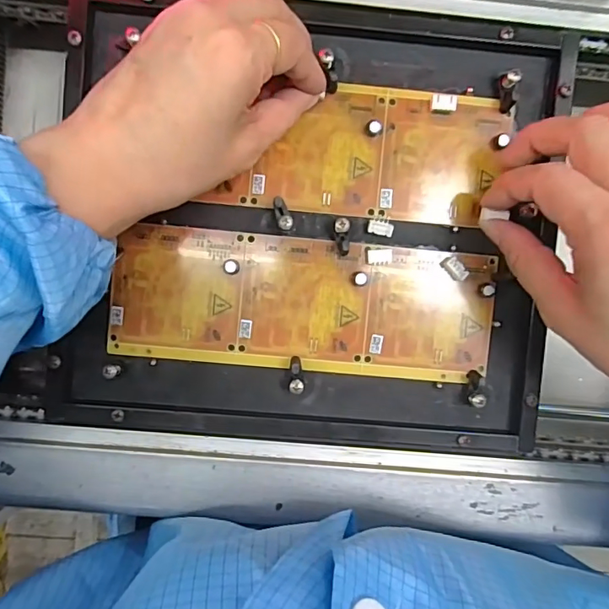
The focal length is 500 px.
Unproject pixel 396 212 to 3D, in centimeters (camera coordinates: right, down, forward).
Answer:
(5.1, -5.2, 28.0)

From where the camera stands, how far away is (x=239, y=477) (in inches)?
10.97

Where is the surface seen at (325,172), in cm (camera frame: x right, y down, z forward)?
(1.2, -7.3, 27.7)

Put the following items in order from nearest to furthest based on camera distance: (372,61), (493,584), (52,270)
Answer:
(52,270), (493,584), (372,61)

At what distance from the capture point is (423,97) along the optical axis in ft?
0.898

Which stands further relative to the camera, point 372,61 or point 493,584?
point 372,61

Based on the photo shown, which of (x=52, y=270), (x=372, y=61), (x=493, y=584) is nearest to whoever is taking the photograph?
(x=52, y=270)

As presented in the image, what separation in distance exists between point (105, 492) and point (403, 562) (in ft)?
0.561

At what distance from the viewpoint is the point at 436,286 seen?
0.283 metres

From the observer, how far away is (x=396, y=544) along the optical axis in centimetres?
20.7

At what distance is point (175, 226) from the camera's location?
278 mm

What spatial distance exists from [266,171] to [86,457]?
188mm

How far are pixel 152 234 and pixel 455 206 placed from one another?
0.170 m

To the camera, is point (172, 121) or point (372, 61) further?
point (372, 61)

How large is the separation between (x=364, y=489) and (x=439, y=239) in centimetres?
14.8

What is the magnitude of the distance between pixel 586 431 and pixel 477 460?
0.569 feet

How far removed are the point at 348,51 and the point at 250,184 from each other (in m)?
0.090

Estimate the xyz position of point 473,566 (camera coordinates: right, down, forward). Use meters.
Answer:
(0.074, 0.114, 0.217)

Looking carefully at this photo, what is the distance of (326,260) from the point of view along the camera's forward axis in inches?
11.03

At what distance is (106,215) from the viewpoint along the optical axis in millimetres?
207

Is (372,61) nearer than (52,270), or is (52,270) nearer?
(52,270)

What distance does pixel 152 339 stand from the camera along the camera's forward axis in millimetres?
282

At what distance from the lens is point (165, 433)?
282 millimetres
